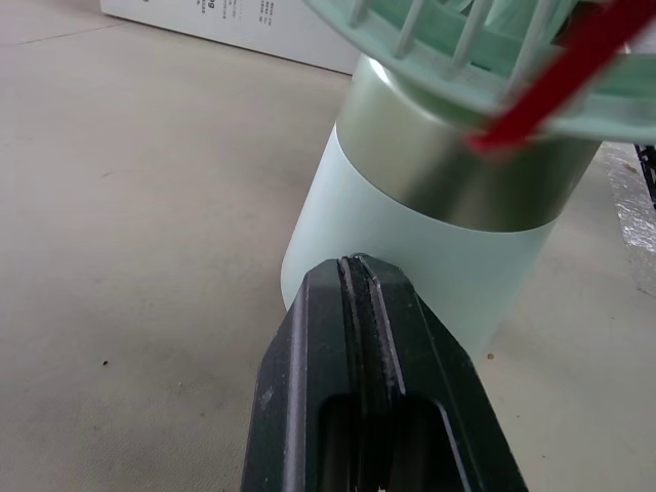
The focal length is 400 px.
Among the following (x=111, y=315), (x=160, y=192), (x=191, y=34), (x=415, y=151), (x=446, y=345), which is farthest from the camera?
(x=191, y=34)

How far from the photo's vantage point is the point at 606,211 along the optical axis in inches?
9.79

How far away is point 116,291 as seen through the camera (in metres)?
0.122

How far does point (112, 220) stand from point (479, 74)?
5.08 inches

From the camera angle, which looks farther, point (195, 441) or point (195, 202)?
point (195, 202)

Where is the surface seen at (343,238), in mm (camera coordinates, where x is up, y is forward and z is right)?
(2, 106, 4)

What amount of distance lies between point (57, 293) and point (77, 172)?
6.2 cm

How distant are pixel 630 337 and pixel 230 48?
0.296 m

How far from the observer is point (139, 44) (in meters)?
0.259

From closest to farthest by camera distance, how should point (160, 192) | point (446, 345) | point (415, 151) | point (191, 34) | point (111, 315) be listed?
point (446, 345) < point (415, 151) < point (111, 315) < point (160, 192) < point (191, 34)

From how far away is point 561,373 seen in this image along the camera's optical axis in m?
0.139

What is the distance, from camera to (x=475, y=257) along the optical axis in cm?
9.9

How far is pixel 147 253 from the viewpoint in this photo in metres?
0.135

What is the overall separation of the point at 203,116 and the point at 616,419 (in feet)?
0.718

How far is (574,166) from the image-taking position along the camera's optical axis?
0.303 ft

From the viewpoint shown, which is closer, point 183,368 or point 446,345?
point 446,345

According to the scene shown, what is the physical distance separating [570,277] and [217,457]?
0.560 feet

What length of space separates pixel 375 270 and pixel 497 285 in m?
0.039

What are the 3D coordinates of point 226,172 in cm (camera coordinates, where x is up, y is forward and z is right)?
(3.2, 18.0, -4.6)

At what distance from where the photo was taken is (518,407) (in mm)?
124

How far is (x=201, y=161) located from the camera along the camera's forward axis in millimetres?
182

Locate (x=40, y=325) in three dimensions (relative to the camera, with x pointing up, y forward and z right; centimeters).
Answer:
(-2.2, 10.8, -7.8)

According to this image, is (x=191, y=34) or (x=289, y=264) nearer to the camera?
(x=289, y=264)
